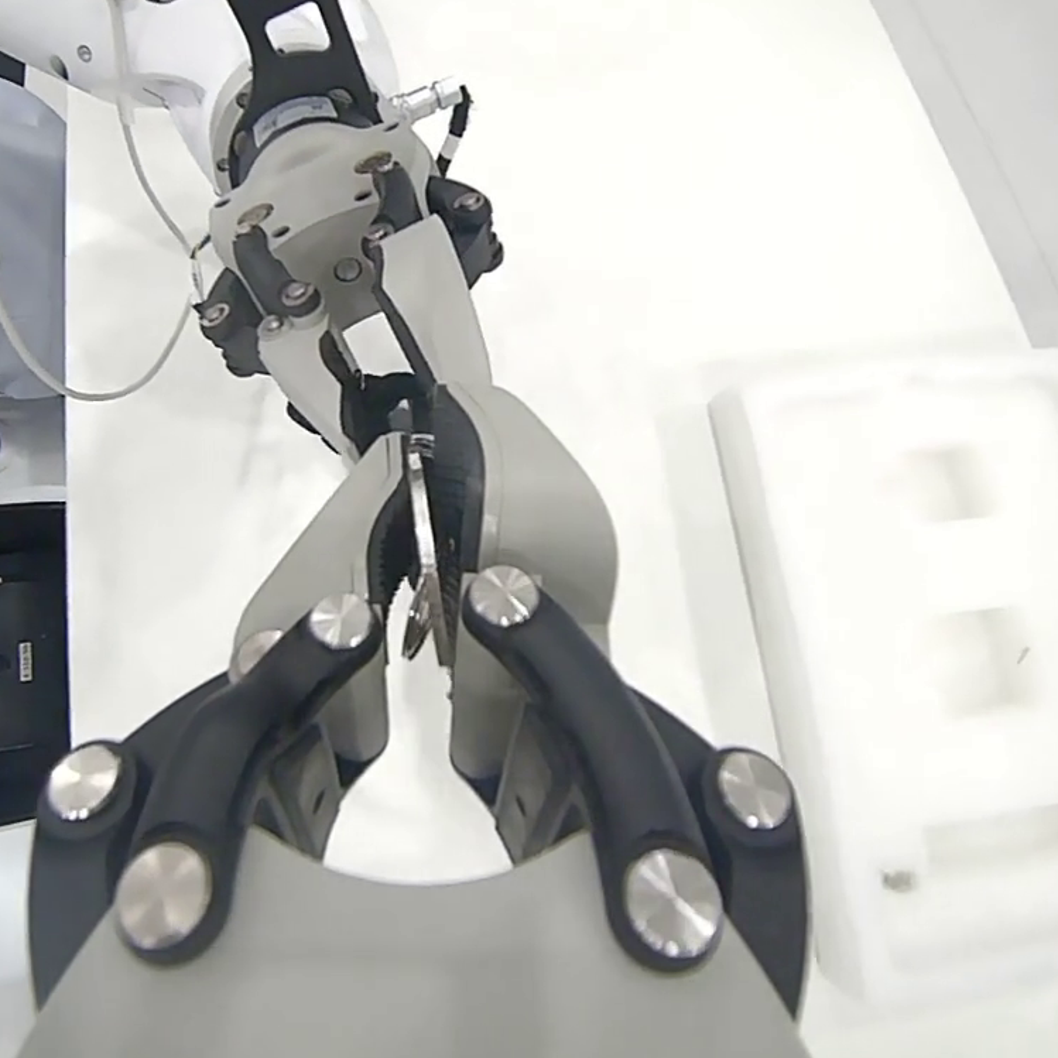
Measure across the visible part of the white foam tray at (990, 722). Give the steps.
Real span ≈ 32.4 cm
Edge pixels: (918, 360), (1037, 977)
Span in pixels = √((1037 − 918)² + (977 − 360)²) = 628 px
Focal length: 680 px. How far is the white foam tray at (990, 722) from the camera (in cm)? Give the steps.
Distance from the camera = focal length × real span ÷ span in pixels = 680 × 32.4 ÷ 628 = 35.1 cm
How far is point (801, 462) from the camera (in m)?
0.36
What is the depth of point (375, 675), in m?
0.08
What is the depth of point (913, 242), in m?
0.43
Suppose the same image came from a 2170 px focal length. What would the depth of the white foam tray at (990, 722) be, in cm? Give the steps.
Distance from the camera = focal length × real span ÷ span in pixels = 2170 × 32.4 ÷ 628 = 112.0 cm
